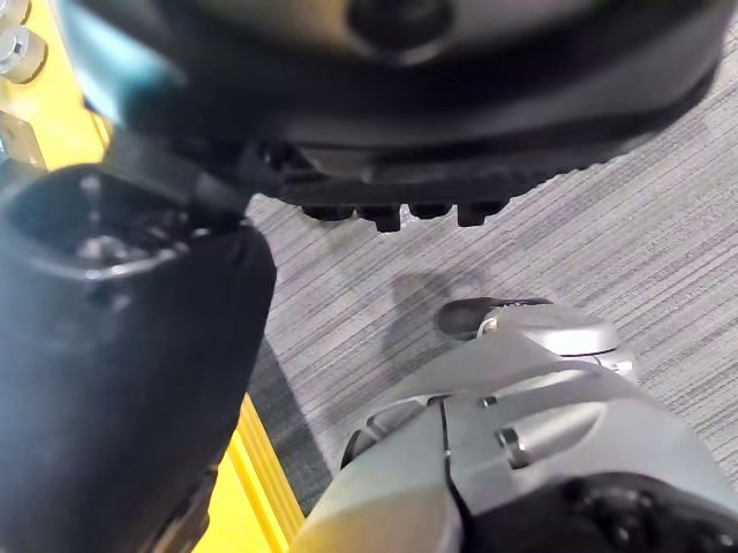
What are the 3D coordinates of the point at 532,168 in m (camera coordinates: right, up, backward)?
(0.029, 0.021, -0.064)

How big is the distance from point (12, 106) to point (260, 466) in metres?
0.72

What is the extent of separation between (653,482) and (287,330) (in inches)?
24.45

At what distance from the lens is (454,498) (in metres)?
0.10

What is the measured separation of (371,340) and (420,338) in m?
0.09

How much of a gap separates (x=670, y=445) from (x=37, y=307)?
0.472ft

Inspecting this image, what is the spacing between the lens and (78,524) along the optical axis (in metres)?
0.04

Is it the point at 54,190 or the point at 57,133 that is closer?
the point at 54,190

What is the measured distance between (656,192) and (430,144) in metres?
0.67

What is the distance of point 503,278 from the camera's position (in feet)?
1.92

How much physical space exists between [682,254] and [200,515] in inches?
27.25

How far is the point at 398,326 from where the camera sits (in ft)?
2.01

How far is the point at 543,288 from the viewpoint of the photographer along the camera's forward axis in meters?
0.57

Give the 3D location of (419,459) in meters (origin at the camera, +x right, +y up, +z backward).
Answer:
(0.015, -0.061, -0.122)

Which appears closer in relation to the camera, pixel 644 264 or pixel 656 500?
pixel 656 500

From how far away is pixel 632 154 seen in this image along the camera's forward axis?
22.01 inches

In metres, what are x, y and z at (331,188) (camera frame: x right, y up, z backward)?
(-0.009, 0.019, -0.068)

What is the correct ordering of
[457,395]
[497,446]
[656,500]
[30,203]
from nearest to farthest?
[30,203]
[656,500]
[497,446]
[457,395]

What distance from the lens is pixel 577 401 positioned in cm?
12.4

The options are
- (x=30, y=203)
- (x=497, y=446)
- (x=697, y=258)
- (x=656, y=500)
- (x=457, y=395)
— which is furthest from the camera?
(x=697, y=258)

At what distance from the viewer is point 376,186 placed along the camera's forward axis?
6.9 centimetres

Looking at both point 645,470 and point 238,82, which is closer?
point 238,82

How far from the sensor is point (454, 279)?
1.963 feet
